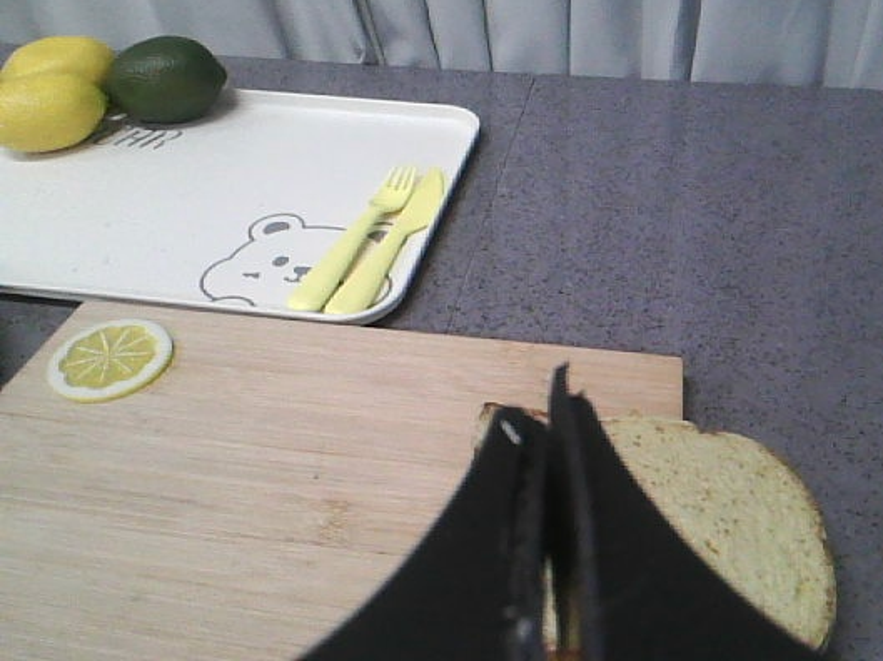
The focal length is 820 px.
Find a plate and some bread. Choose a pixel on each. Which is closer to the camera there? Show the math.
Plate: at (209, 214), depth ≈ 55.1 cm
Bread: at (728, 494), depth ≈ 33.2 cm
Compare the depths: 33.2 < 55.1
Closer: bread
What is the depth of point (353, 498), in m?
0.352
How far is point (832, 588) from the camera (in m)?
0.300
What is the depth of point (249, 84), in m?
0.729
